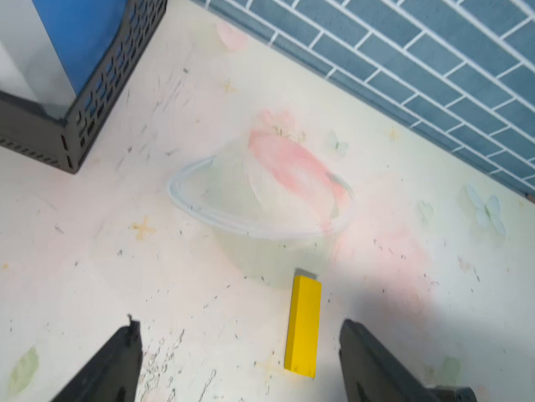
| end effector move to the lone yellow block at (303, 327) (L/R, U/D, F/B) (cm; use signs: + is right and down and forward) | [7, 19, 14] |
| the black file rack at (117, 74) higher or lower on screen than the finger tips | higher |
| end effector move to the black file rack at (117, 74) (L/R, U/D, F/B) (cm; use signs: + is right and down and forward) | [-13, -4, 24] |
